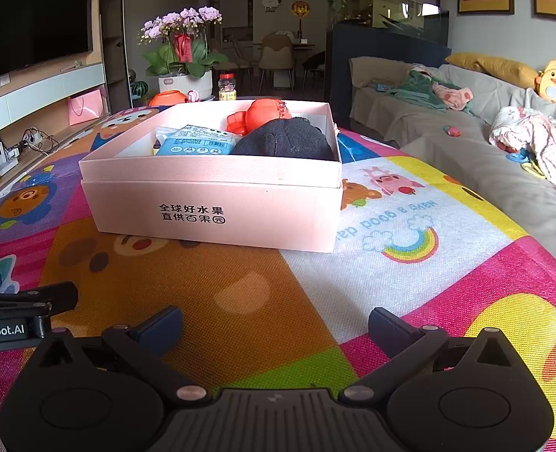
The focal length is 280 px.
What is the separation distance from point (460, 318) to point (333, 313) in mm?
82

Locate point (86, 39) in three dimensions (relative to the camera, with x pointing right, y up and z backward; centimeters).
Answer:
(-158.7, 159.9, -158.3)

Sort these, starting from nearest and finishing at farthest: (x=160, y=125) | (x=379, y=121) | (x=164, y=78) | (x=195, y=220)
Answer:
(x=195, y=220) → (x=160, y=125) → (x=164, y=78) → (x=379, y=121)

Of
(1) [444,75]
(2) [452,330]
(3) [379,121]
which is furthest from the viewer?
(1) [444,75]

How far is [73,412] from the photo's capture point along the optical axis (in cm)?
3.7

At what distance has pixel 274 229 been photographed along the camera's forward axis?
184 millimetres

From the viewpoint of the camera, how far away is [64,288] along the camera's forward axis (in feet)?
0.425

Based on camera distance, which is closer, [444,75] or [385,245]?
[385,245]

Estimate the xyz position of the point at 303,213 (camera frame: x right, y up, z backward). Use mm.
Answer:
(16, 8, -175)

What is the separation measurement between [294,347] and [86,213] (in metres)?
0.238

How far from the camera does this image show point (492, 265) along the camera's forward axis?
6.61 inches

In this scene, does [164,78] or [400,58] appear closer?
[164,78]

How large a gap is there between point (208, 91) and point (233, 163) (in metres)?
1.156

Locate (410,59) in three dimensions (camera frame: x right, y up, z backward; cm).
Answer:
(97.8, 124.8, -167.2)

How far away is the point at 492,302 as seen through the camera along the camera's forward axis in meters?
0.144

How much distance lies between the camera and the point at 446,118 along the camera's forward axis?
3.185 ft

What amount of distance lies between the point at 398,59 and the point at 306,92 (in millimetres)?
1891

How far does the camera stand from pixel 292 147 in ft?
0.616

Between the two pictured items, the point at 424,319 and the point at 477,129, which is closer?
the point at 424,319

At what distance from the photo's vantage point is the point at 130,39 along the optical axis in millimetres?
2249

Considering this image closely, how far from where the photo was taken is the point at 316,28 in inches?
157.09

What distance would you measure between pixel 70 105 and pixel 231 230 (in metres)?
2.514

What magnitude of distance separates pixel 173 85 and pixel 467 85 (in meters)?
1.608
